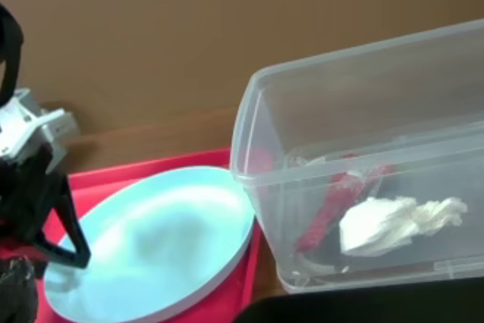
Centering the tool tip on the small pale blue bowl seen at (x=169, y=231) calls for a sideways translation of three inches left.
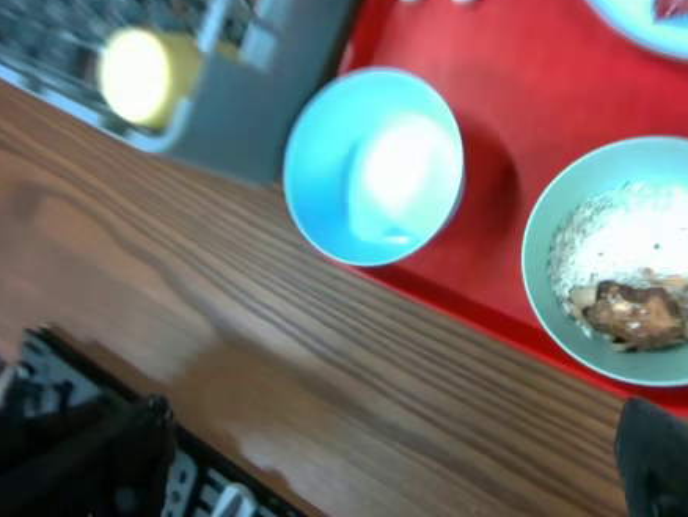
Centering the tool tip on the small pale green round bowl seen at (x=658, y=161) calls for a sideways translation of five inches right.
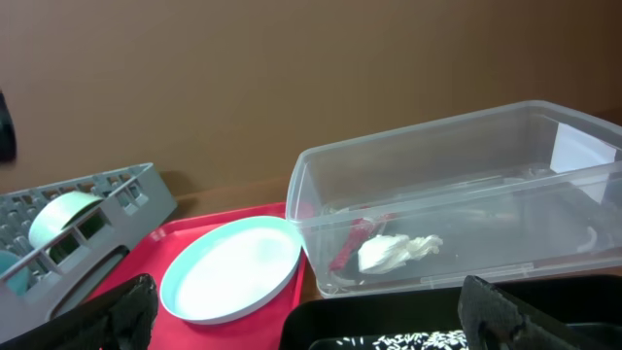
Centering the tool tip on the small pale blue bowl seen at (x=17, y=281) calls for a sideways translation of fourteen inches left.
